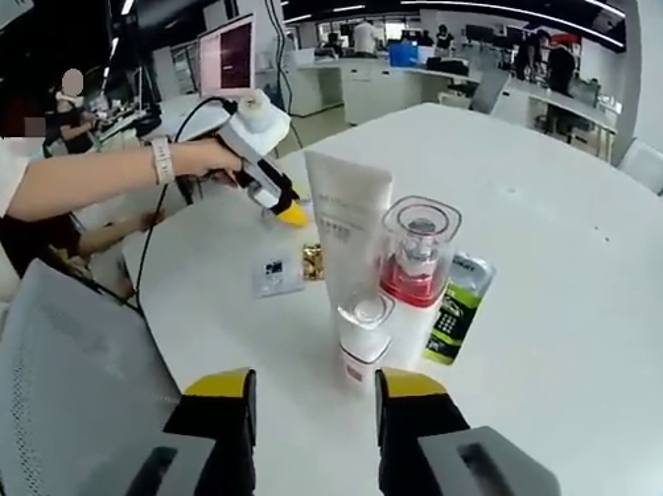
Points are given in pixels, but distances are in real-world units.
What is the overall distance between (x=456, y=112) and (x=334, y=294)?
0.985 meters

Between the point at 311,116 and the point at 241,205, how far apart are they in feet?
10.819

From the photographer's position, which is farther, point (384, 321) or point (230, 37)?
point (230, 37)

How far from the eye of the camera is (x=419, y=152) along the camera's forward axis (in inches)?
23.57

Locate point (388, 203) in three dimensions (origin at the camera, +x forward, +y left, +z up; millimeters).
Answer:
(146, -31, 24)

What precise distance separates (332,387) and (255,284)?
0.165 meters

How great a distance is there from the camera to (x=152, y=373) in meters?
0.247

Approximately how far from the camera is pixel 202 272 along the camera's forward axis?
36.4 centimetres

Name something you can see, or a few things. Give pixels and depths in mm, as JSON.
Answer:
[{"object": "red collar", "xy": [411, 282], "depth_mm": 151}, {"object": "white squeeze tube", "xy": [348, 228], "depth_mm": 168}]

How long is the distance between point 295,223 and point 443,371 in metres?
0.280

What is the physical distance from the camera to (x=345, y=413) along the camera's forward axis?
0.212 metres

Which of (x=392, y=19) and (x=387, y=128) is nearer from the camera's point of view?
(x=387, y=128)

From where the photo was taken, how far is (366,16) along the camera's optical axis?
395.2 centimetres

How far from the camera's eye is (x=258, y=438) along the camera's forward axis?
197 mm

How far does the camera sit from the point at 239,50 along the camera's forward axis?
525 mm

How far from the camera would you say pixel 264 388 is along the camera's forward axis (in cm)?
23.5

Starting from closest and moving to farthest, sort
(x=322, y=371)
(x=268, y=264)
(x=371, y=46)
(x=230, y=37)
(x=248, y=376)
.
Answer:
(x=248, y=376) → (x=322, y=371) → (x=268, y=264) → (x=230, y=37) → (x=371, y=46)

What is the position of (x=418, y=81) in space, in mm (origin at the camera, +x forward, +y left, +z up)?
(2226, -840, 1579)
